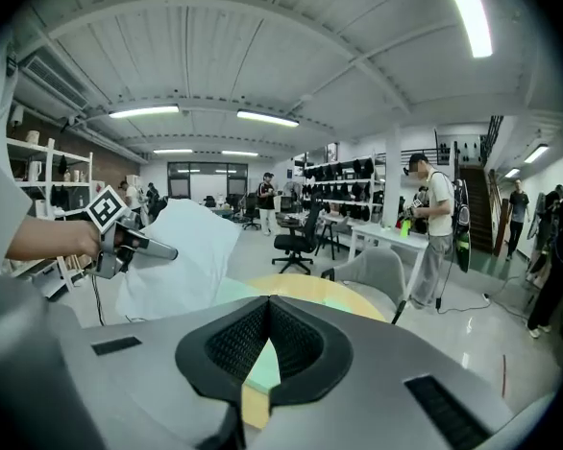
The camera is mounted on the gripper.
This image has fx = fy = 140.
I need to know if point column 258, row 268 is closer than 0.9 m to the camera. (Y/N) N.
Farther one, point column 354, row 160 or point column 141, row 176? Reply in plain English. My answer is point column 141, row 176.
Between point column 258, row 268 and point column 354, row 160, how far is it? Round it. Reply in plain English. Close to 2.5 m.
